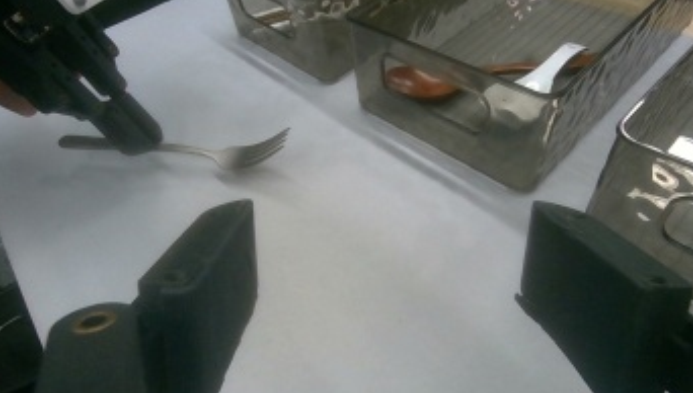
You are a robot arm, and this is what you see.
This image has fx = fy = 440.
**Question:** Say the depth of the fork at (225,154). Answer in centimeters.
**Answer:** 32.4

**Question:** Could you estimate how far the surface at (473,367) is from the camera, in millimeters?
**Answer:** 212

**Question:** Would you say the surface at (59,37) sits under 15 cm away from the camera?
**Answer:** No.

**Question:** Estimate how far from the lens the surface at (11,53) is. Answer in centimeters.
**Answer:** 23.8

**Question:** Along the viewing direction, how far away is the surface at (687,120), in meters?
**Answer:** 0.296

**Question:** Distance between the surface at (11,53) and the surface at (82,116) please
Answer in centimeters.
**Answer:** 5.3

